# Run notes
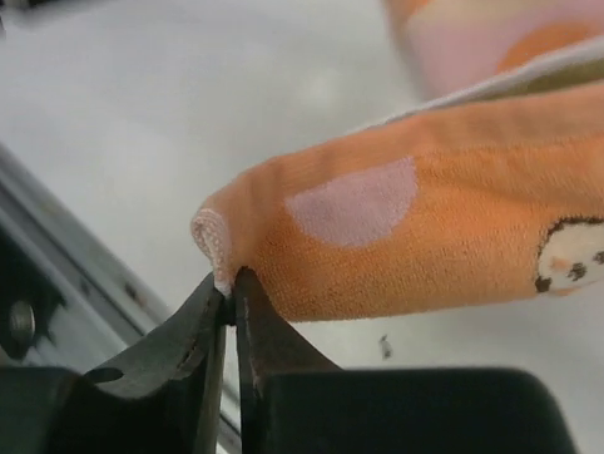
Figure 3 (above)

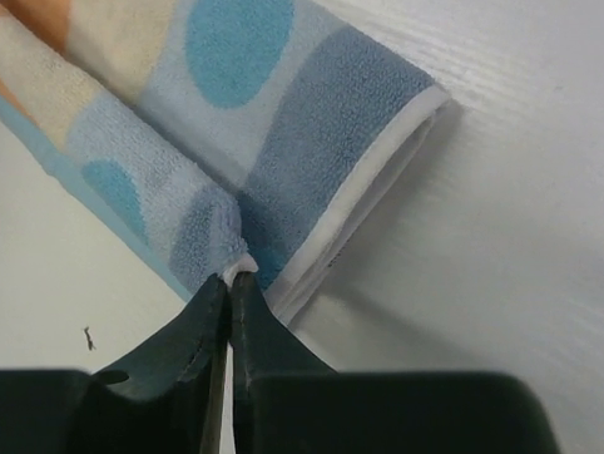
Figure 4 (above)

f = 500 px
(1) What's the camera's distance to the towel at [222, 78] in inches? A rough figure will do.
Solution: 7 inches
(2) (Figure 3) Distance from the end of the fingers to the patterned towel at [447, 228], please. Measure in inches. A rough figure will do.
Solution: 3 inches
